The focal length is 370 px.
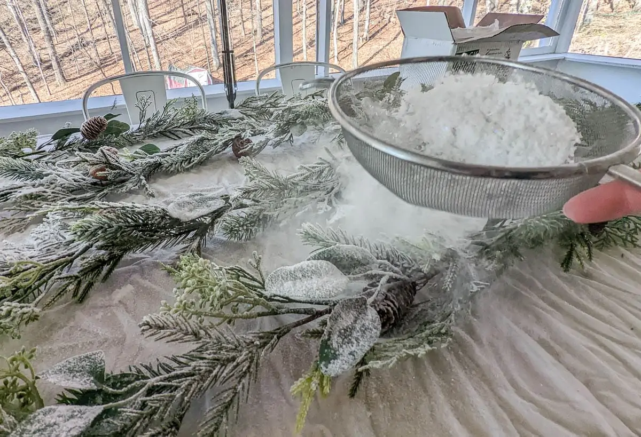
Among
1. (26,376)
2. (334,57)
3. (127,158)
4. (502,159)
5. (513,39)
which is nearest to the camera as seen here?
(26,376)

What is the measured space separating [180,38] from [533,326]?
6.78 ft

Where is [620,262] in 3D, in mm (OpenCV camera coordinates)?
(491, 72, 607)

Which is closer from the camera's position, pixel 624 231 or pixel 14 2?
pixel 624 231

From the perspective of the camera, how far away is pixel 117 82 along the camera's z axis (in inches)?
76.9

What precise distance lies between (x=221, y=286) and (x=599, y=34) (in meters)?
3.61

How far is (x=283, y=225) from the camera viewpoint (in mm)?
641

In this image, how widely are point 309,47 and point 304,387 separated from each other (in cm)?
216

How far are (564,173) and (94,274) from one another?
0.62m

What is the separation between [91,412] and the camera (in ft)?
1.06

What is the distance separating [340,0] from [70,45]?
1.39 meters

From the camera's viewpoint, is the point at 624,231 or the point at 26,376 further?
the point at 624,231

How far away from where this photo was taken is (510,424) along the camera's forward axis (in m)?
0.38

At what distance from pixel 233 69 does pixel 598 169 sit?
91 cm

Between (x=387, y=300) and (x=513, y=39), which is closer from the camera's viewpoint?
(x=387, y=300)

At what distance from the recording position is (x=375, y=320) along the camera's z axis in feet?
1.31

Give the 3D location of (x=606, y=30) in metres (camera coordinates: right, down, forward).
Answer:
(2.17, -1.44, 2.83)

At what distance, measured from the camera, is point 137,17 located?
1721 millimetres

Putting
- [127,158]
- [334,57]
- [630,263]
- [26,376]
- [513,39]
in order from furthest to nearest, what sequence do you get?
[334,57] → [513,39] → [127,158] → [630,263] → [26,376]

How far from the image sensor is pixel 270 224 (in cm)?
64

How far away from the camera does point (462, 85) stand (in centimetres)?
60

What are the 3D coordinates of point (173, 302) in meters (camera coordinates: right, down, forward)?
(-0.20, 0.12, 0.51)

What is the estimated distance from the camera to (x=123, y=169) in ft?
2.40
